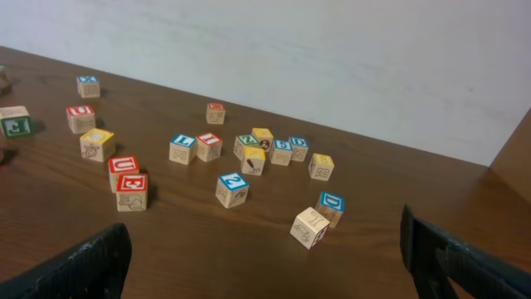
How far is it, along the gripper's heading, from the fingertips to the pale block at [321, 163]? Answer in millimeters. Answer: Approx. 303 millimeters.
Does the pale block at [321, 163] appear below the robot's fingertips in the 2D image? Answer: No.
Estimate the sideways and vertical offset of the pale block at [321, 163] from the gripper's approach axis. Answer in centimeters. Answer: Right 8.9 centimeters, down 12.5 centimeters.
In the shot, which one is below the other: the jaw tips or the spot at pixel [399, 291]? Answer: The spot at pixel [399, 291].
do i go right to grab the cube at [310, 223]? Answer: Yes.
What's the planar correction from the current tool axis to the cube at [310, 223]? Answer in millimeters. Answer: Right 53 millimeters, down 134 millimeters.
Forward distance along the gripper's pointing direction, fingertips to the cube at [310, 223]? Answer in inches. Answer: Approx. 6.8 inches.
